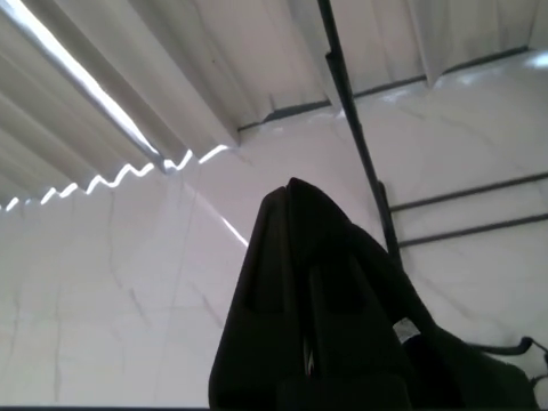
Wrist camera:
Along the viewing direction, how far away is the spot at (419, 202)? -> 132 centimetres
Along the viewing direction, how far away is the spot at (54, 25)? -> 123 centimetres
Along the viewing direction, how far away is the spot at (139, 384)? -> 130 centimetres
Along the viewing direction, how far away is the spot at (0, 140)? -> 179 centimetres
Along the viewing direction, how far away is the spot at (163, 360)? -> 133 centimetres
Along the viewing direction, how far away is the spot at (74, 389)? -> 138 centimetres
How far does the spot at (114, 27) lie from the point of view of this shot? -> 128 centimetres
